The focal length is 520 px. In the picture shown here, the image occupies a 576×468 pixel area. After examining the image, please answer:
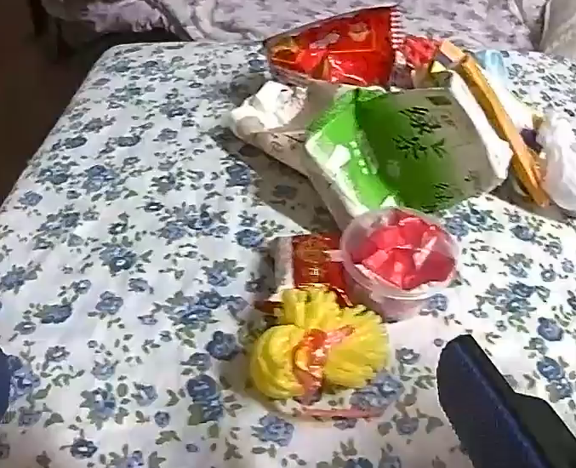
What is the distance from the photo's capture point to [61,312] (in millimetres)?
249

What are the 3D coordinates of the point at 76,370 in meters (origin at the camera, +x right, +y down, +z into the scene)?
(-0.097, 0.065, 0.224)

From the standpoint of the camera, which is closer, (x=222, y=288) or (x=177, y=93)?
(x=222, y=288)

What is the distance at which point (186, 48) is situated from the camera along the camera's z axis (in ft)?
1.538

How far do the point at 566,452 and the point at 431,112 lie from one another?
0.664 feet

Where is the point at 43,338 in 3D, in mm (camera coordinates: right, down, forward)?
(-119, 53, 235)

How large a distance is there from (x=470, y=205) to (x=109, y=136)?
0.843ft

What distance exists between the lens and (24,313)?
246 millimetres

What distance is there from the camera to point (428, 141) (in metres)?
0.272

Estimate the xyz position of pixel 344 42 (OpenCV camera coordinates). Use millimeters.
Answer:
(44, -141, 369)

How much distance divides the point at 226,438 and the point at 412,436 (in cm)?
7.8

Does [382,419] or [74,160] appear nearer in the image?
[382,419]

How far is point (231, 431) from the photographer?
207 millimetres

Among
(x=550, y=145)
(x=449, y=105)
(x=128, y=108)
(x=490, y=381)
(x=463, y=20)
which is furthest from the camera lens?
(x=463, y=20)

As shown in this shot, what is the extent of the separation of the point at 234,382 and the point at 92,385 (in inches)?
2.55

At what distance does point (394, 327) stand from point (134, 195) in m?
0.177

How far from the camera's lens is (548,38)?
0.866 metres

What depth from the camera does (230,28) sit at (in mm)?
958

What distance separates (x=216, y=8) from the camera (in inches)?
39.65

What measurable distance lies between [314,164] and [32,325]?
6.64 inches

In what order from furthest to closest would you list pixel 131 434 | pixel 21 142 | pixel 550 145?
1. pixel 21 142
2. pixel 550 145
3. pixel 131 434

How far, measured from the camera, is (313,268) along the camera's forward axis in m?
0.241
